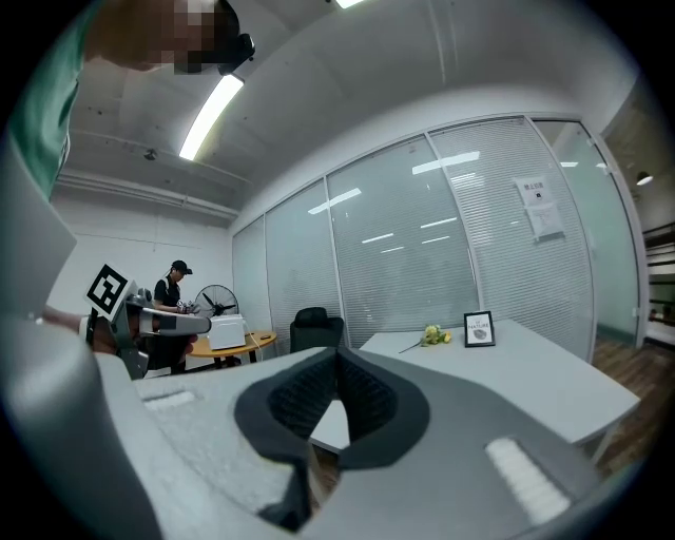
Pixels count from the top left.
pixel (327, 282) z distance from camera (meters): 1.53
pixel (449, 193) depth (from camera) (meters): 1.02
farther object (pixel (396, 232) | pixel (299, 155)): pixel (299, 155)
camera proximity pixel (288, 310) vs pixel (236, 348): pixel (236, 348)
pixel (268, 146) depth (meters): 2.26
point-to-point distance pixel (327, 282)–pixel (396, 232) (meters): 0.77
